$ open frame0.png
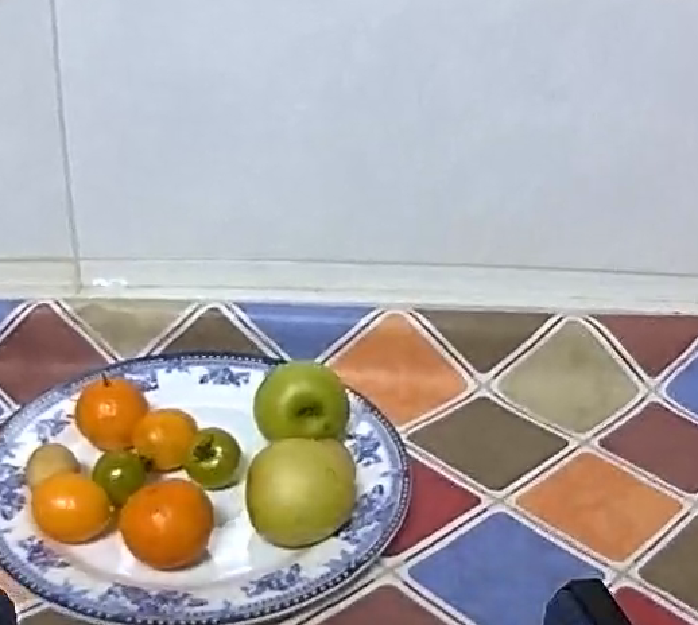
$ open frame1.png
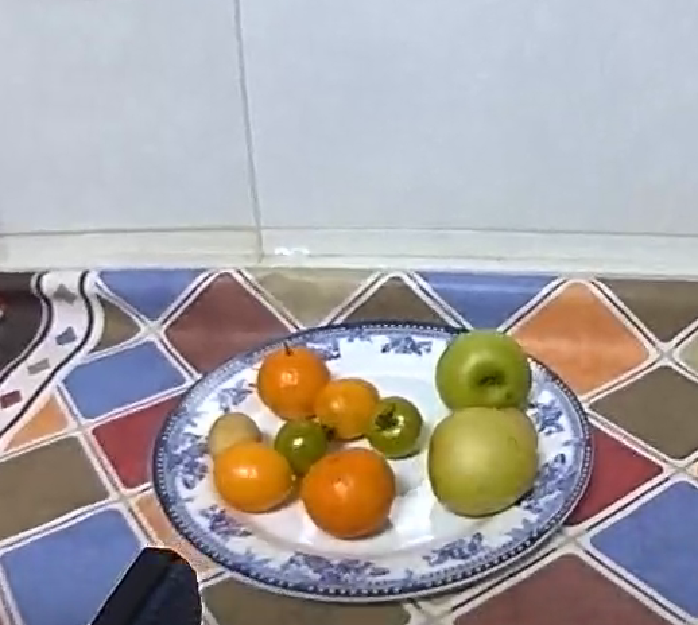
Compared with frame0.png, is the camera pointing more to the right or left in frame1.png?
left

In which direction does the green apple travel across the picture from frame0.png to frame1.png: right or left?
right

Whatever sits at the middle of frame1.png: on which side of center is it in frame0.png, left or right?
left

